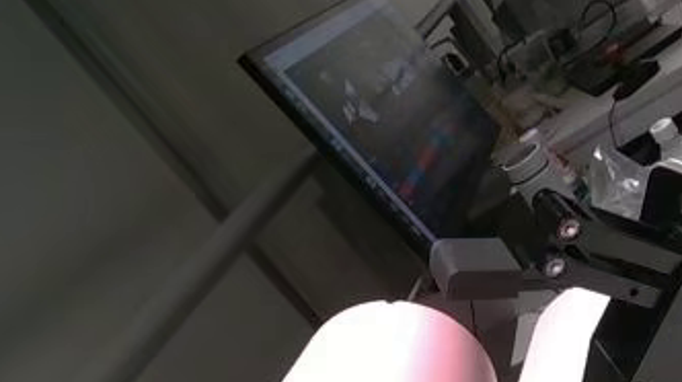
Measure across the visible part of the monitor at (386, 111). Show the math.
True span ≈ 37.4 cm
Edges: (306, 23), (471, 204)
Span in pixels = sqrt((471 - 306)^2 + (204 - 23)^2) = 245 px
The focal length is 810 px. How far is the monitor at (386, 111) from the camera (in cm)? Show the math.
Depth = focal length * true span / span in pixels = 810 * 37.4 / 245 = 123.6 cm
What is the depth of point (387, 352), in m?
0.170
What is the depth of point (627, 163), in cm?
127.5
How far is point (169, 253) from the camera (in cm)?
126.9
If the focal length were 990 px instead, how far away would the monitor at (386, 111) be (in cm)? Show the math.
Depth = focal length * true span / span in pixels = 990 * 37.4 / 245 = 151.1 cm
